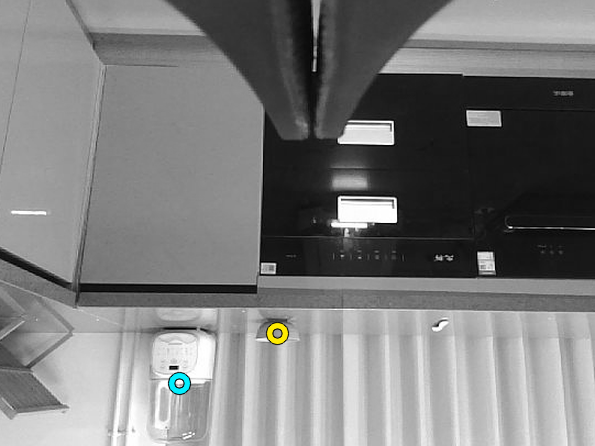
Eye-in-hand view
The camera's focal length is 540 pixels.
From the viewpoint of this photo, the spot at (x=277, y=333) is 1.57 metres away.
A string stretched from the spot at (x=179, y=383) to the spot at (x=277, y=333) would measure 0.47 metres.
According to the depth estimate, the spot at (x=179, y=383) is 1.83 metres from the camera.
